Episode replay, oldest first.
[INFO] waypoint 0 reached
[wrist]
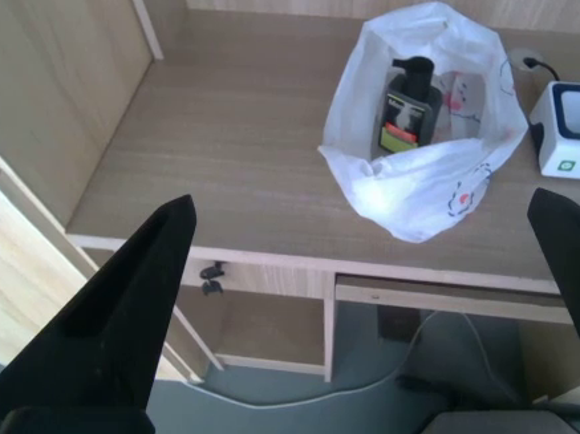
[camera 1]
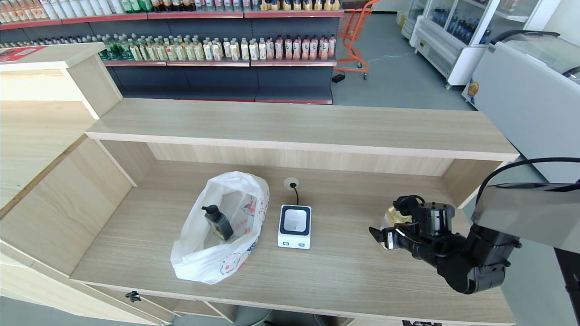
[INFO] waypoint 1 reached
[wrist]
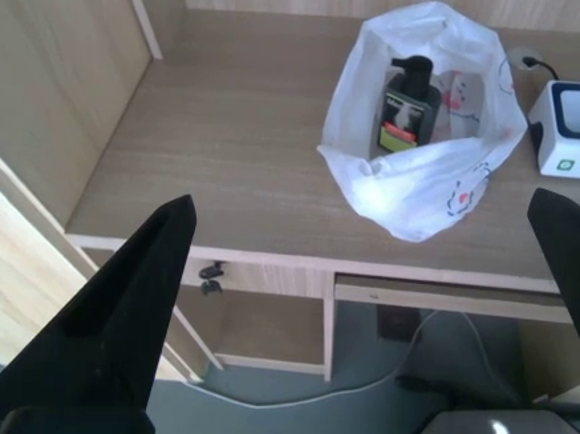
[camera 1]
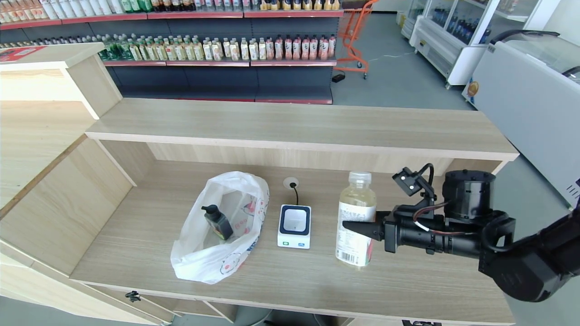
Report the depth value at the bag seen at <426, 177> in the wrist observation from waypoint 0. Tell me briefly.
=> Somewhere near 43.6 cm.
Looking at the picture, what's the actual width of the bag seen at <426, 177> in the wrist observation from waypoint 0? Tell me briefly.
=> roughly 22.0 cm
